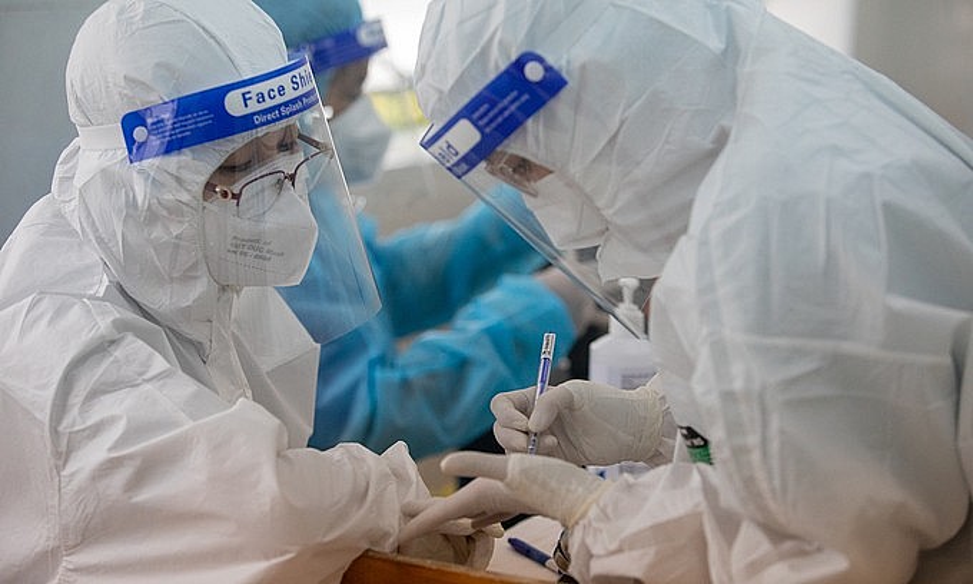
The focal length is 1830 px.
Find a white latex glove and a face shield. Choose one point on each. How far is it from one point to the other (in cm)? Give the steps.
White latex glove: at (510, 491), depth ≈ 142.1 cm
Face shield: at (527, 178), depth ≈ 151.7 cm
Offset in the image plane ≈ 25.0 cm
Depth offset = 151.7 - 142.1 = 9.6 cm
Distance = √(offset in the image plane² + depth offset²) = √(25.0² + 9.6²) = 26.8 cm
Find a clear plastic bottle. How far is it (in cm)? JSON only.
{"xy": [623, 361], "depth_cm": 182.7}
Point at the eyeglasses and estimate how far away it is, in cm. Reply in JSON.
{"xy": [266, 183], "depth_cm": 162.1}
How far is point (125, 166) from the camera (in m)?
1.571
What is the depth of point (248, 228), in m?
1.613
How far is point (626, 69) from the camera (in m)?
1.424
